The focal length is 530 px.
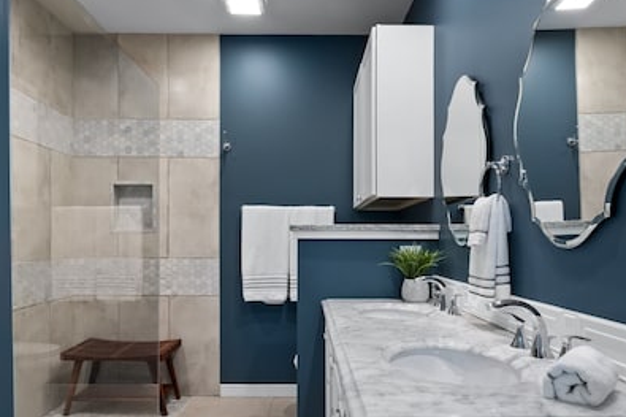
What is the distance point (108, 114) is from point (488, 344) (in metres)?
1.99

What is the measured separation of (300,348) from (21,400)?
1.28m

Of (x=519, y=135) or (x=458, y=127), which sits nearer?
(x=519, y=135)

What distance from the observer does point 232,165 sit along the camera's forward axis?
390cm

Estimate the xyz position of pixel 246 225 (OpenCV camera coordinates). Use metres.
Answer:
(-0.47, 0.13, 3.75)

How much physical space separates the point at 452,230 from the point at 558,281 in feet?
3.23

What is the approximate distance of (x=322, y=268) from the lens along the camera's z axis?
8.63 feet

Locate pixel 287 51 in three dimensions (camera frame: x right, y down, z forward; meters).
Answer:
(-0.19, -1.14, 3.97)

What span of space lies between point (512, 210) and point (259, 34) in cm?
273

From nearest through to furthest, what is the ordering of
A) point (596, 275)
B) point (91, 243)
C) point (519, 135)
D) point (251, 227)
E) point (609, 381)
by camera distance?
point (609, 381), point (596, 275), point (519, 135), point (91, 243), point (251, 227)

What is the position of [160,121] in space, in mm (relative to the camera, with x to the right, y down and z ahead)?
(-1079, -609, 3800)

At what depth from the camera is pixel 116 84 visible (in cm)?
268

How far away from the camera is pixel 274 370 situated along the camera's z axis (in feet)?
12.4

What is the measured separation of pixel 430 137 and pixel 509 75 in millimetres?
978

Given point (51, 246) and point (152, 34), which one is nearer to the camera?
point (51, 246)

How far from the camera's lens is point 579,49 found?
4.36 feet

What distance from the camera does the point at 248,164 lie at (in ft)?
12.8

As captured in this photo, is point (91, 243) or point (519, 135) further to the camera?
point (91, 243)

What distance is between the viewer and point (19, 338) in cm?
174

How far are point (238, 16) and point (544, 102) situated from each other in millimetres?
2632

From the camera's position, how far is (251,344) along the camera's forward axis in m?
3.80

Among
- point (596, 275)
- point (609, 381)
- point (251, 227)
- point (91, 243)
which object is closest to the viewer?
point (609, 381)

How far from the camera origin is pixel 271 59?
397 centimetres
